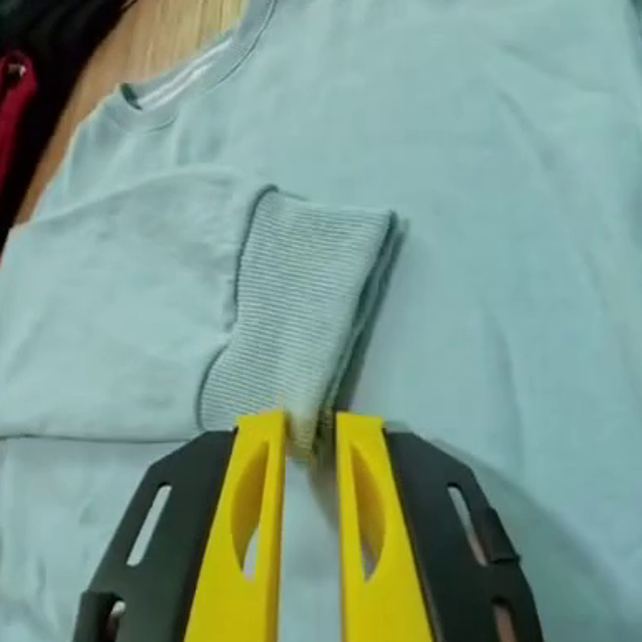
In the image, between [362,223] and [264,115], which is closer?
[362,223]

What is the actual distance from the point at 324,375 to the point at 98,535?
230mm

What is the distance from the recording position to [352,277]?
8.75 inches

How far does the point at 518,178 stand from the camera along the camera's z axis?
0.199m

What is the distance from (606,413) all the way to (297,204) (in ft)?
0.611

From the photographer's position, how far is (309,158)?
28.5 cm

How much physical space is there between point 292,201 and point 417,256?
0.275ft

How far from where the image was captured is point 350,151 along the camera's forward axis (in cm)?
26.6

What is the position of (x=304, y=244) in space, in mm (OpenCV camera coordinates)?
(-9, -40, 246)

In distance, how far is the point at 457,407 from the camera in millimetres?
182

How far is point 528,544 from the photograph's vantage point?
0.480 ft

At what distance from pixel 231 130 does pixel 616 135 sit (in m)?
0.267

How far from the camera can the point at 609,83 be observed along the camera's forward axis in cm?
18.3

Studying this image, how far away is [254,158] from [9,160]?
604mm

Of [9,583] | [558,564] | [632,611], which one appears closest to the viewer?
[632,611]

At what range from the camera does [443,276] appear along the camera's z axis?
206 millimetres

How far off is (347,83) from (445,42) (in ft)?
0.220

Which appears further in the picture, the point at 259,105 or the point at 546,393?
the point at 259,105

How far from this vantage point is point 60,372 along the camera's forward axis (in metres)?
0.398

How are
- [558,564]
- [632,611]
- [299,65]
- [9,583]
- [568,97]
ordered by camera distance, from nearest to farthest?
[632,611] → [558,564] → [568,97] → [299,65] → [9,583]

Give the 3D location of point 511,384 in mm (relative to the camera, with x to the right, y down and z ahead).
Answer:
(75, 22, 173)

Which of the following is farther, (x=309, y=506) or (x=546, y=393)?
(x=309, y=506)

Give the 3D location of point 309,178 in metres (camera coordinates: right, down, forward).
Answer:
(-0.007, -0.086, 0.279)
